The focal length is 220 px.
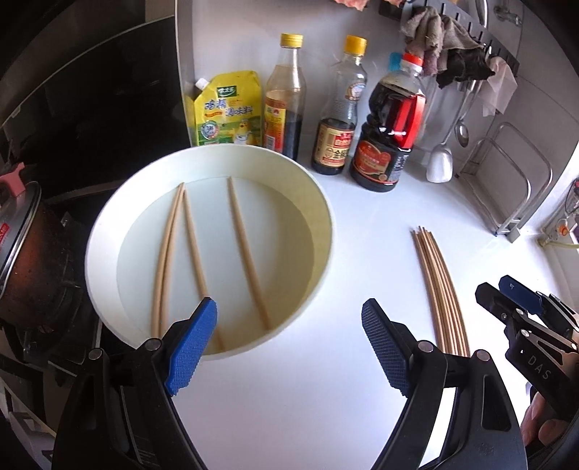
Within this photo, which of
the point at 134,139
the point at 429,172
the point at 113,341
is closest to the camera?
the point at 113,341

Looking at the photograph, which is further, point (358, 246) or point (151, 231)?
point (358, 246)

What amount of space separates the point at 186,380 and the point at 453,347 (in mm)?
318

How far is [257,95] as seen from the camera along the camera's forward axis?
0.336m

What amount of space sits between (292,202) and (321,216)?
7.5 centimetres

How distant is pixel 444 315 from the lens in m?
0.246

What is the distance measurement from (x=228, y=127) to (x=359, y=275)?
1.112ft

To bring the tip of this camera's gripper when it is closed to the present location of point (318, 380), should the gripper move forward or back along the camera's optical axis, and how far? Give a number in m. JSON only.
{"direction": "forward", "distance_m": 0.071}

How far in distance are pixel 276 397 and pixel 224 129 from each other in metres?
0.420

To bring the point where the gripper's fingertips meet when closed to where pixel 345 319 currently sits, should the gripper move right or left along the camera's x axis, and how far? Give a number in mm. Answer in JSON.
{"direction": "right", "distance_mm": 66}

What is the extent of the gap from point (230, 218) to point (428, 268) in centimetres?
30.2

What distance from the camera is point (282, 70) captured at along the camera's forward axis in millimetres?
258

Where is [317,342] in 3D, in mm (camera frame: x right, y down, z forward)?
(31, 112, 228)

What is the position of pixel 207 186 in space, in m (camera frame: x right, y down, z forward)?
(-0.128, -0.087, 0.322)

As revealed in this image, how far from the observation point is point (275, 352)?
0.217 meters

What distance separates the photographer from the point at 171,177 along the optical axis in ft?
0.979

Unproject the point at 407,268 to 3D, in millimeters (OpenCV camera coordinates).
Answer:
(175, 40, 296)

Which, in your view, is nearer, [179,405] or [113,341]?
[179,405]

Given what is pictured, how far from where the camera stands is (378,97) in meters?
0.273

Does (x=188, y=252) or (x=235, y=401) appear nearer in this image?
(x=235, y=401)

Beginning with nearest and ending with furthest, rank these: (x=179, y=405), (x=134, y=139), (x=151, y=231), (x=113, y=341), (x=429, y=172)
(x=179, y=405)
(x=113, y=341)
(x=151, y=231)
(x=134, y=139)
(x=429, y=172)

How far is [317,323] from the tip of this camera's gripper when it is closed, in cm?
13.0

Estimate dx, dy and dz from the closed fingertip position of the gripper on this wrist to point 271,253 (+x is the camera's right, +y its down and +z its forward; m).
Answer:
(-0.021, -0.021, 0.133)

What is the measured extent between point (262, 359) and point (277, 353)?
0.67 inches

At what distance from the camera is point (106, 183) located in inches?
13.42

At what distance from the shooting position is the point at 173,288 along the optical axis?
0.222 meters

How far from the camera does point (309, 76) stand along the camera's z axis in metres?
0.326
